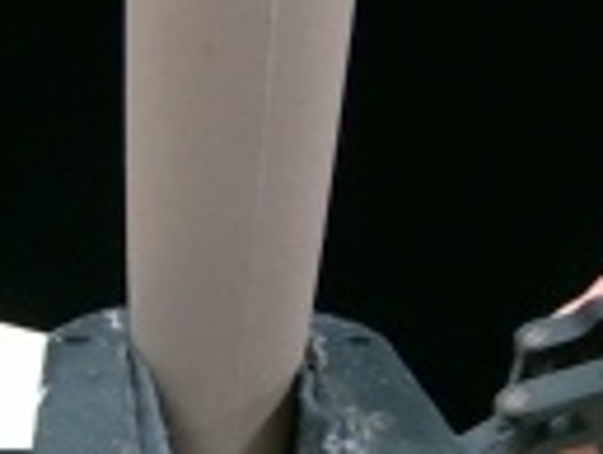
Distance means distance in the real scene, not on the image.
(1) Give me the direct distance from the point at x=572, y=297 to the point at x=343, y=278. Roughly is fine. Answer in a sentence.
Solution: The Euclidean distance from the point at x=572, y=297 to the point at x=343, y=278 measures 0.24 metres.
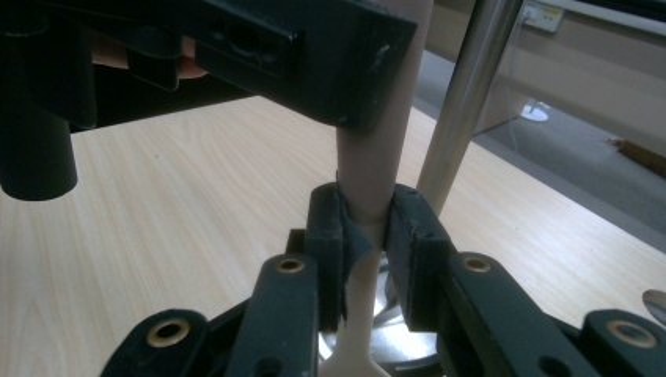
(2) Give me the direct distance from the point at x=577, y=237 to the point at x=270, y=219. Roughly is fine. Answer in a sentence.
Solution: The Euclidean distance from the point at x=577, y=237 to the point at x=270, y=219 measures 0.33 metres.
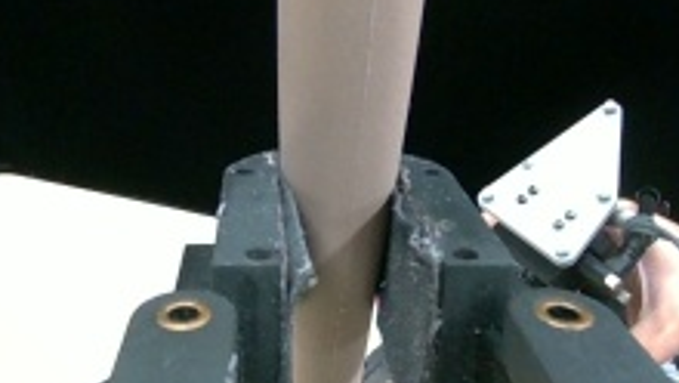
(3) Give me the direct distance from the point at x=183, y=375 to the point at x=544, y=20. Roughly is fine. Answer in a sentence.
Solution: The Euclidean distance from the point at x=183, y=375 to the point at x=544, y=20 measures 1.03 metres.
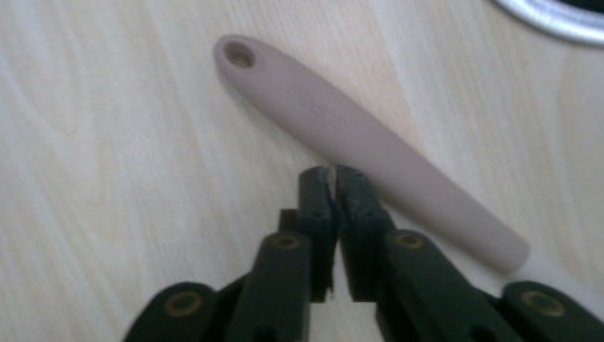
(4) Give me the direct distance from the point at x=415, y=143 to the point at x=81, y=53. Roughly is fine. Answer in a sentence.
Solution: The Euclidean distance from the point at x=415, y=143 to the point at x=81, y=53 measures 0.14 metres.
